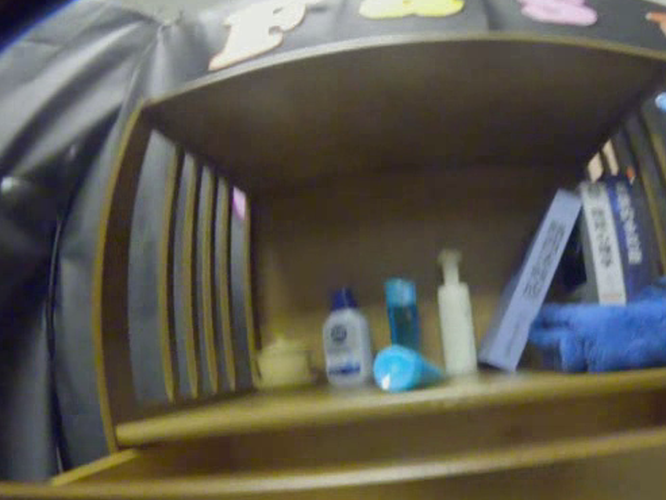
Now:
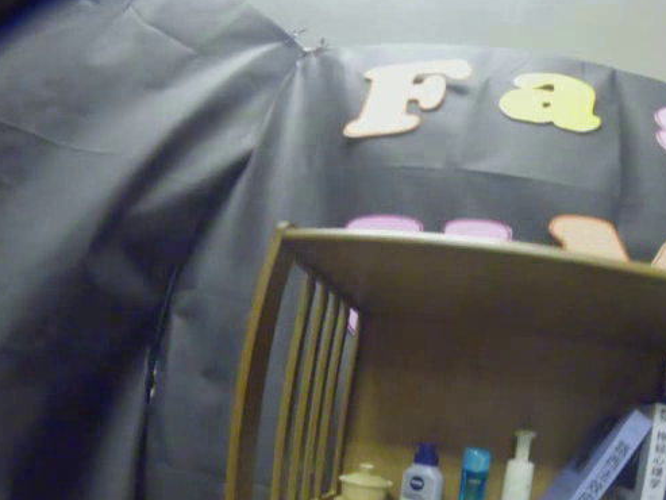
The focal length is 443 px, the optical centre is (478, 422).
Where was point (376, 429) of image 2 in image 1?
[286, 302]
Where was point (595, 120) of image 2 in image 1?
[457, 4]
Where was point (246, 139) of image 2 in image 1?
[114, 98]
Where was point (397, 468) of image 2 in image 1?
[316, 329]
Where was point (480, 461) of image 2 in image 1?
[404, 293]
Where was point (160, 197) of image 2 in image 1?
[34, 160]
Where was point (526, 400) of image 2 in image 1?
[441, 234]
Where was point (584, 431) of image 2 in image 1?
[514, 247]
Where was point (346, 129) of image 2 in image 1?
[210, 64]
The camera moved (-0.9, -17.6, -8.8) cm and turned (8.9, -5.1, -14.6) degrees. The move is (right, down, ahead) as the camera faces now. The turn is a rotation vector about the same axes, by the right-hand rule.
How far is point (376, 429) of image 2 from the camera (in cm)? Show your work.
Same point in image 1: (286, 302)
Lens distortion: too large to triangulate
Estimated depth ~ 72.1 cm
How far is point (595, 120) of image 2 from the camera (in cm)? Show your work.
Same point in image 1: (457, 4)
Lens distortion: too large to triangulate
Estimated depth ~ 76.5 cm
